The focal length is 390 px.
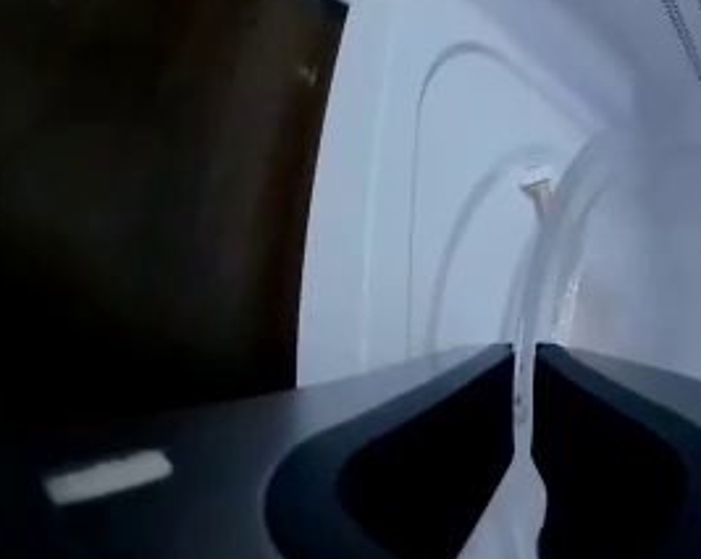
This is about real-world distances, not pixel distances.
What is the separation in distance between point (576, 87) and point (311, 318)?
172 mm

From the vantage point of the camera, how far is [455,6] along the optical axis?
0.394ft

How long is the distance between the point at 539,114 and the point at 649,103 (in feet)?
0.363

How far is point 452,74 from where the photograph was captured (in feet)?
0.399

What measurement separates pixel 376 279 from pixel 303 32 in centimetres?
11.2

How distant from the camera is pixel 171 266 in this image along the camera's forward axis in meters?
0.138

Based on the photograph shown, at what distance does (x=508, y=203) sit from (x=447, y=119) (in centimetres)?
4.0

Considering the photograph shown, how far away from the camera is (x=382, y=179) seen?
0.345 feet

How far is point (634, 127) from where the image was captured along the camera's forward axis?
7.90 inches

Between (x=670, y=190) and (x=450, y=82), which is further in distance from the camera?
(x=670, y=190)

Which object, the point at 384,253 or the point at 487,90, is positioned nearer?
the point at 384,253

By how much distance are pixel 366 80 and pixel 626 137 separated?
0.199 metres

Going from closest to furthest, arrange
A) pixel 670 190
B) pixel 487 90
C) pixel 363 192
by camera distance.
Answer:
pixel 363 192, pixel 487 90, pixel 670 190

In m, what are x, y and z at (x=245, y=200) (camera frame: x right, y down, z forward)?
(-0.038, -0.026, 0.149)

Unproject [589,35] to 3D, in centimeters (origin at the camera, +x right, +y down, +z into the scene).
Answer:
(10.5, -11.3, 13.8)

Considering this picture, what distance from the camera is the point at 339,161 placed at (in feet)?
0.377

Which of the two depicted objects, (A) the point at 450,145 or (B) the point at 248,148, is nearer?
(A) the point at 450,145

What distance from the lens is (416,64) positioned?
0.112 metres

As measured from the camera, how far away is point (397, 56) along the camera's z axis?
0.352ft

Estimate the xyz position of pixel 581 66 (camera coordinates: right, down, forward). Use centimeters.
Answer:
(11.0, -10.5, 15.6)

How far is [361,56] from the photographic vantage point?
0.117 m

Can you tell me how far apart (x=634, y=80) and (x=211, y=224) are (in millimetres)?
225

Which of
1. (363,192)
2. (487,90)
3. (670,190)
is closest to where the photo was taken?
(363,192)
